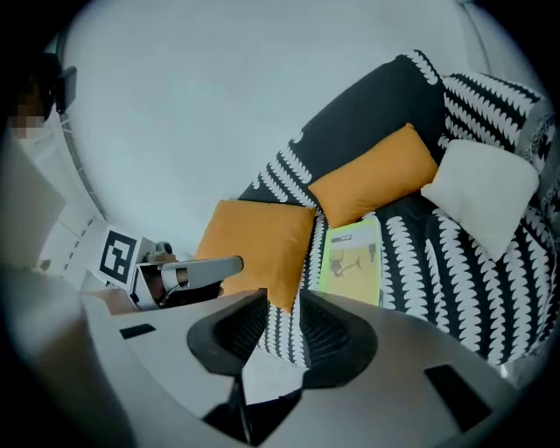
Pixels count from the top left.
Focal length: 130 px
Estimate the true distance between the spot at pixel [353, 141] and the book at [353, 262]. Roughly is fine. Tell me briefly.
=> ~340mm
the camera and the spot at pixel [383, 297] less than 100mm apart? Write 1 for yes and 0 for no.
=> 0
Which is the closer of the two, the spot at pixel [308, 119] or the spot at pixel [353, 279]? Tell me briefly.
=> The nearer one is the spot at pixel [353, 279].
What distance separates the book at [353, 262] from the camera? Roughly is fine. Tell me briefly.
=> Around 302mm.
